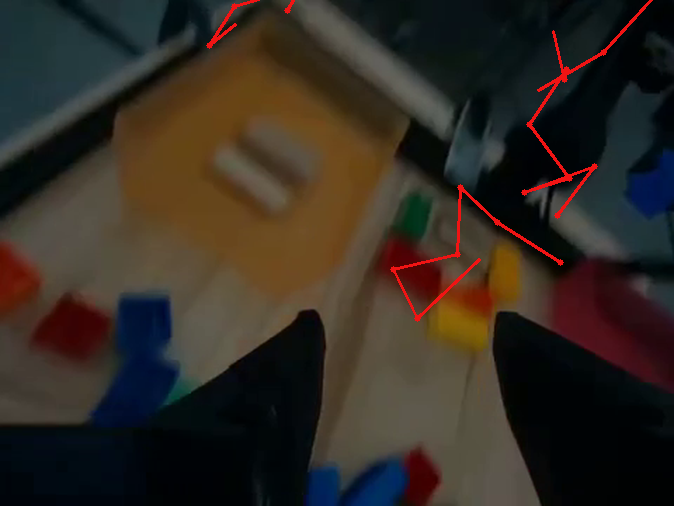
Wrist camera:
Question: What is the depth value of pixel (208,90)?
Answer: Approx. 45.3 centimeters

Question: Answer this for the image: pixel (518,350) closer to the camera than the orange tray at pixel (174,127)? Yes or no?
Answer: Yes

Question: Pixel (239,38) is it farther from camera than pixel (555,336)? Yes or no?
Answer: Yes

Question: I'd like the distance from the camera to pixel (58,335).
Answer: Approx. 28.0 centimeters

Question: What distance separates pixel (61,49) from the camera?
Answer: Approx. 138.6 centimeters

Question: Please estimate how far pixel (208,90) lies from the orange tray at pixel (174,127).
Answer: Approx. 6.1 centimeters

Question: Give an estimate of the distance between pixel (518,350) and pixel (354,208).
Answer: Approx. 39.8 centimeters

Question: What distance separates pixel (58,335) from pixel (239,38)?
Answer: Approx. 30.6 centimeters

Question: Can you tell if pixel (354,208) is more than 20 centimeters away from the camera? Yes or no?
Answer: Yes

